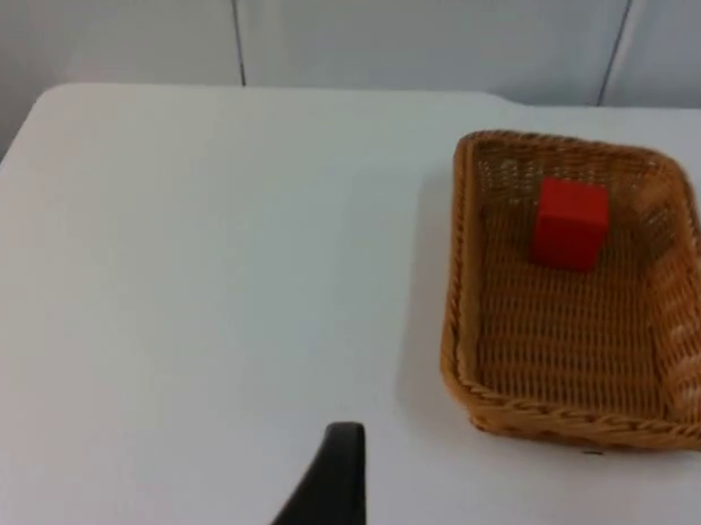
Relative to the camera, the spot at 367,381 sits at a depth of 49 cm.
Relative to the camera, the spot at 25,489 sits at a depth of 43 cm.
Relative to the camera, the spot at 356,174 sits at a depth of 66 cm.
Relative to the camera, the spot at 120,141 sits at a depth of 69 cm.
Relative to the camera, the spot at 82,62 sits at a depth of 75 cm.
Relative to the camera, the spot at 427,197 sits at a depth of 64 cm.
